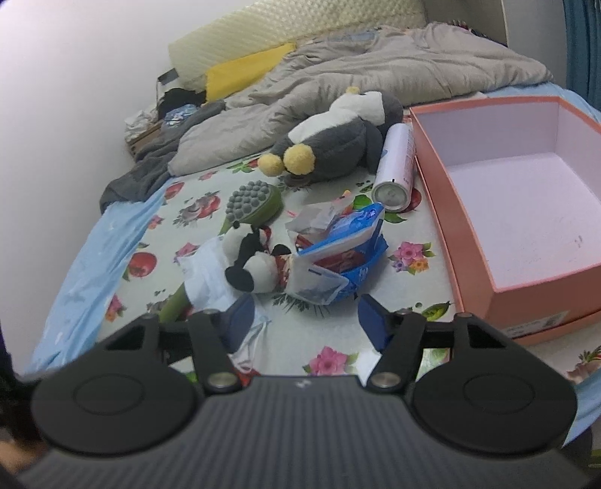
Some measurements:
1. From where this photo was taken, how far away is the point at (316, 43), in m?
0.915 metres
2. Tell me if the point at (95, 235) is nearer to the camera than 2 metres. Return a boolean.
True
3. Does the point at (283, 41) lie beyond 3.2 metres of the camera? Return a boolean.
False
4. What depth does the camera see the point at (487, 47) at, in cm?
72.7 centimetres
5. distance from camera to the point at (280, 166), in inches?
20.0 inches
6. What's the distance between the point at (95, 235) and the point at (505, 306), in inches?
41.9 inches
